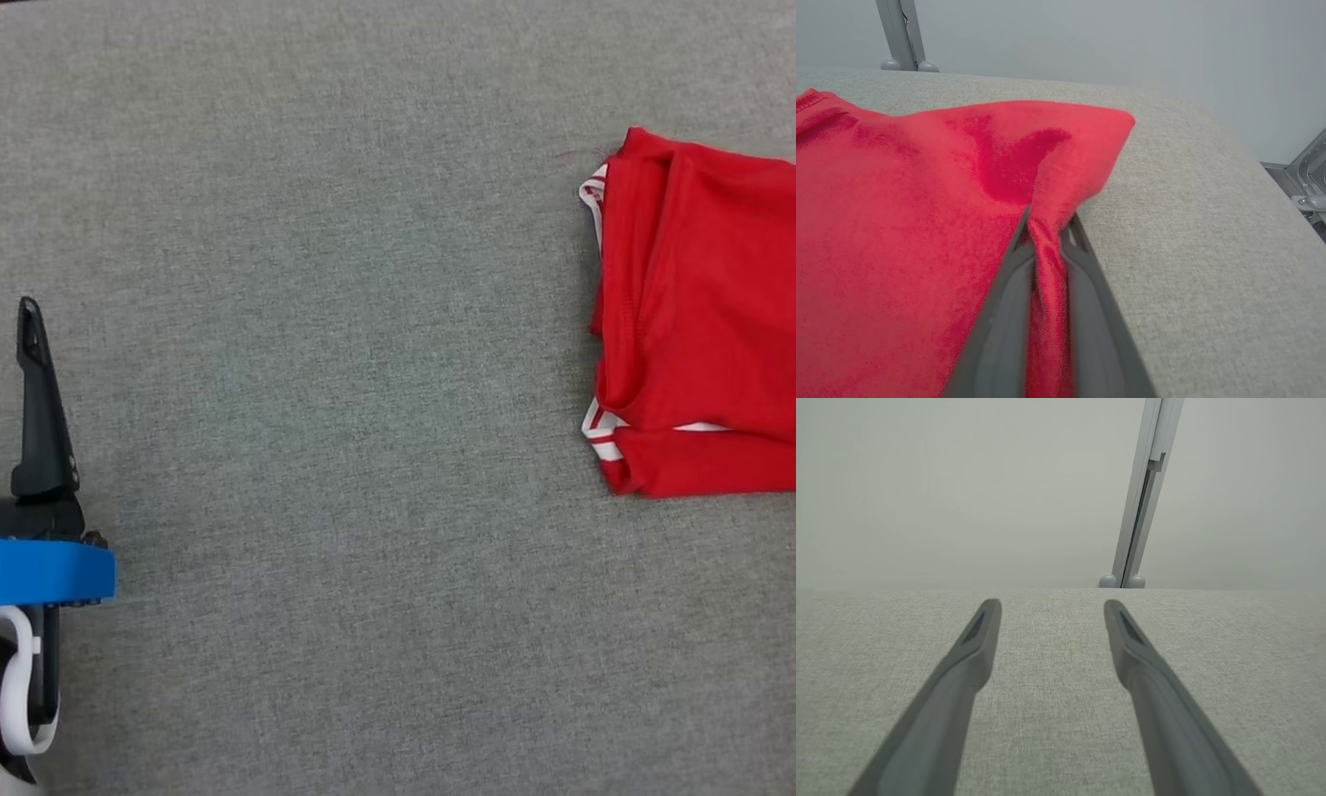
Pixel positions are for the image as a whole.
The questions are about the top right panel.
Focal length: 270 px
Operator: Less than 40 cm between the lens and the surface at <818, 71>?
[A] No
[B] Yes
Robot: B
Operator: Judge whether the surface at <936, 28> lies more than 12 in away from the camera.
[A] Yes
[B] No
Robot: A
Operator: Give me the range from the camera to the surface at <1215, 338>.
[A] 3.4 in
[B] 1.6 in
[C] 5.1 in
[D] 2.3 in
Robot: C
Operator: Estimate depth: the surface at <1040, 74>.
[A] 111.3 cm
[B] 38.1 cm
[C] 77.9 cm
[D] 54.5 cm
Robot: D
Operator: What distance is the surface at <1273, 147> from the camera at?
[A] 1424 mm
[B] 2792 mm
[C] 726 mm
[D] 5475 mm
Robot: C
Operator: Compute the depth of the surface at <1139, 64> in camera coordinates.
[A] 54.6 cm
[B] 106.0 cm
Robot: A
